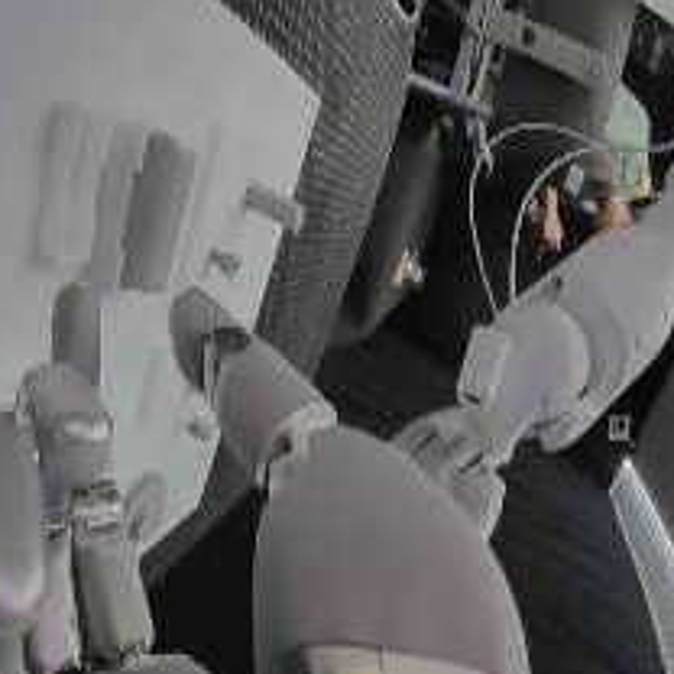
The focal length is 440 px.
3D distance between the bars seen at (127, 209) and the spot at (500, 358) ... 28 cm
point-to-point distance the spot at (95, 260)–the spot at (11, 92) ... 8 cm
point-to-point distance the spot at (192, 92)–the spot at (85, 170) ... 8 cm
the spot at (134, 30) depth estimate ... 17 cm
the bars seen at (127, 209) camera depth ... 20 cm
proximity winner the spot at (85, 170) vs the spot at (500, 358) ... the spot at (85, 170)
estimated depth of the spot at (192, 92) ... 22 cm
